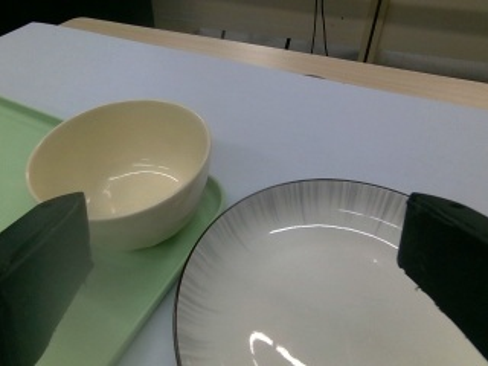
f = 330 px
**Question:** Work out which of the bowl and the plate at (298, 296) is closer to the camera. Use a full sentence.
**Answer:** Looking at the bowl and the plate at (298, 296), what sits nearer the lens is the plate.

**Question:** The bowl: how wide, in cm? Use a full sentence.
**Answer:** To fit around the bowl, the fingers should spread 11.2 cm.

**Question:** Between the bowl at (124, 154) and the plate at (298, 296), what's the distance, in cm? Reply in plain English.
**Answer:** Straight-line distance, the bowl at (124, 154) to the plate at (298, 296): 17.4 cm.

